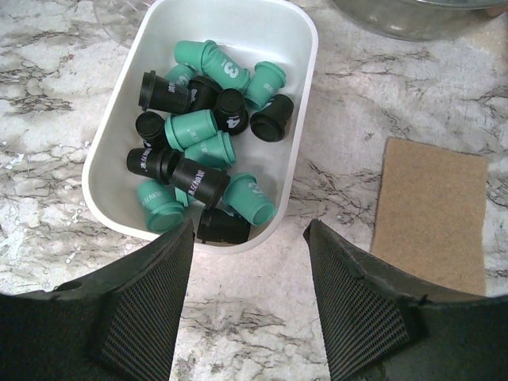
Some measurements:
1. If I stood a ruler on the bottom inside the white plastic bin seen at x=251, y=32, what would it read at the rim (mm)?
74
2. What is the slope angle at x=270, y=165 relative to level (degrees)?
2
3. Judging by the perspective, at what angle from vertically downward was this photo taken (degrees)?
17
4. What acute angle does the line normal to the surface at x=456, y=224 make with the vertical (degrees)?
1
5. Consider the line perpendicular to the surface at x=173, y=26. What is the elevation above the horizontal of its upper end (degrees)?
20
